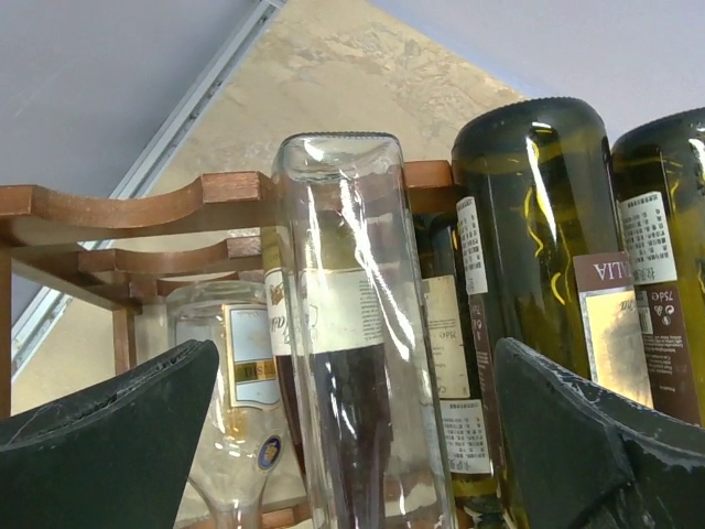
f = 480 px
Drawing a vertical line through the wine bottle at pixel column 548, row 274, how many of the dark labelled bottle at pixel column 434, row 226 and the wine bottle at pixel column 548, row 274 lie strictly to its left in the picture: one or none? one
Assuming grippers parked at each side edge of the image and the closer one picks things up, will the left gripper pick up the wine bottle at pixel column 548, row 274? no
In a camera frame with z pointing forward, is the z-offset from the dark labelled bottle at pixel column 434, row 226 to the wine bottle at pixel column 548, row 274 positive or negative? negative
If someone said the dark labelled bottle at pixel column 434, row 226 is nearer the camera than the wine bottle at pixel column 548, row 274, would they be wrong or right? wrong
